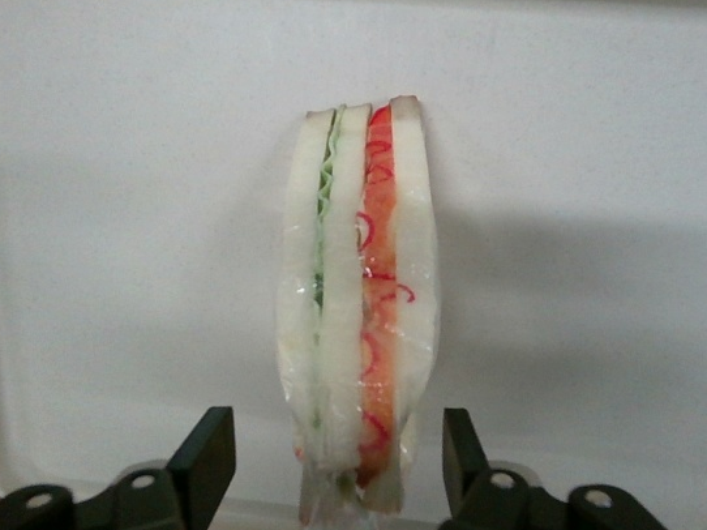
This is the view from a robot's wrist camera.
Question: Please verify whether the lens is less than 0.26 m from the spot at (591, 193). Reply YES or NO.
Answer: YES

Question: Does the photo show a sandwich? Reply YES or NO.
Answer: YES

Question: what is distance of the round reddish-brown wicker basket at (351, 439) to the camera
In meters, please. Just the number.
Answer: no round reddish-brown wicker basket in view

Question: Which has the larger distance to the camera, the spot at (458, 503) or the spot at (226, 328)?
Answer: spot at (226, 328)

